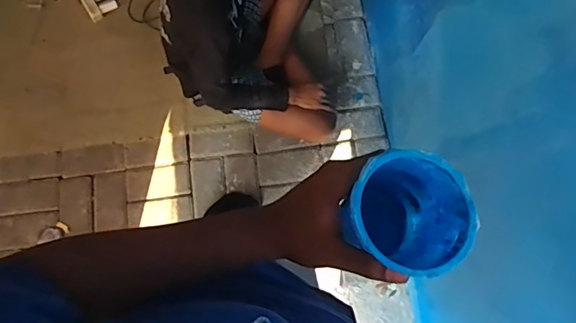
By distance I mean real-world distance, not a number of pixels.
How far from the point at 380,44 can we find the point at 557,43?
926mm

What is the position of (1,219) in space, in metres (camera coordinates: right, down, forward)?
(-0.956, 0.194, 1.532)

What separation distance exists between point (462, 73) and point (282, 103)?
0.58 meters

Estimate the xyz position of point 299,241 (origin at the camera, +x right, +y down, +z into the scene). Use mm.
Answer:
(9, 72, 443)

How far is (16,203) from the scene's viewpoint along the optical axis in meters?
1.54

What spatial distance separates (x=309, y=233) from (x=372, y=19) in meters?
1.37

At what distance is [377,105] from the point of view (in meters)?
1.63

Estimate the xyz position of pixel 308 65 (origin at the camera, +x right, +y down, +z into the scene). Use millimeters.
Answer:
(66, -326, 1591)

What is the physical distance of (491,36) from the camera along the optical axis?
2.939 feet

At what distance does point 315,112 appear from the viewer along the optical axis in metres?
1.52

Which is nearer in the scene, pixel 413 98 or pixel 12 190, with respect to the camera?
pixel 413 98

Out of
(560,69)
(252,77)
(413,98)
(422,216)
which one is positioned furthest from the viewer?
(252,77)

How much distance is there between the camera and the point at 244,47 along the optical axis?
4.960 ft

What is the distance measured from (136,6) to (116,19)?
0.09 m

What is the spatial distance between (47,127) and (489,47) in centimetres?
141.8

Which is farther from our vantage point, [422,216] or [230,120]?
[230,120]

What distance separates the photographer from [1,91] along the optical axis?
5.234 feet

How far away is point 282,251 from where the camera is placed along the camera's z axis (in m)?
0.45

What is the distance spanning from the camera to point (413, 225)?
1.480 ft

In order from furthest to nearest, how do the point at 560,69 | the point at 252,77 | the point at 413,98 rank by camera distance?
1. the point at 252,77
2. the point at 413,98
3. the point at 560,69

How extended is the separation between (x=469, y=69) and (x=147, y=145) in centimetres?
104.1

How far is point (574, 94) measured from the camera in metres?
0.70
